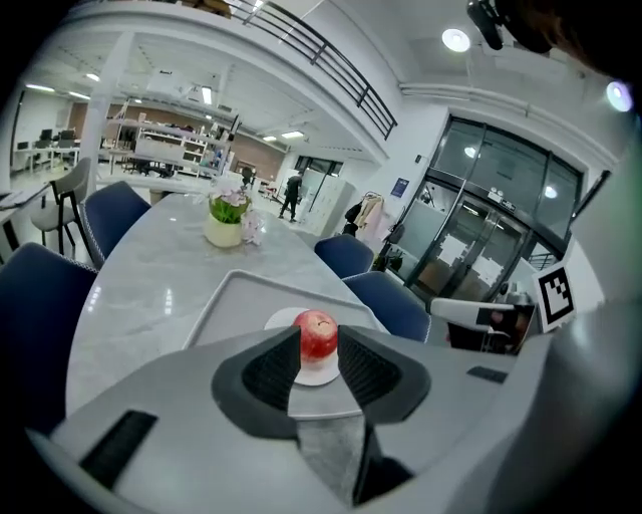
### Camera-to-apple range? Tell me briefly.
Roughly 0.19 meters.

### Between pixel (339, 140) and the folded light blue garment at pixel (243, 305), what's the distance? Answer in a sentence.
I can't answer that: there isn't a folded light blue garment in the photo.

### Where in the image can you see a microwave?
The camera can't see the microwave from here.

